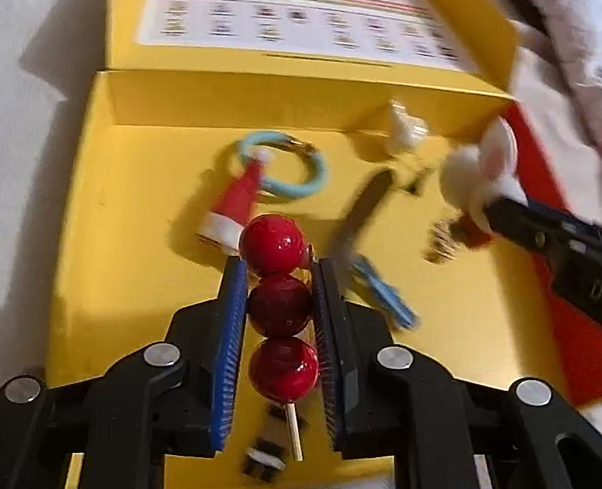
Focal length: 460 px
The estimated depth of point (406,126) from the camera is 12.6 inches.
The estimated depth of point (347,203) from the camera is 12.4 inches.
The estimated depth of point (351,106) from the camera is 12.8 inches.
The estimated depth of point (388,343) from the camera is 3.6 inches.
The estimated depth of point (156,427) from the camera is 2.8 inches.
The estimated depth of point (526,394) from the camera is 2.8 inches.
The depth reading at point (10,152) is 10.3 inches.
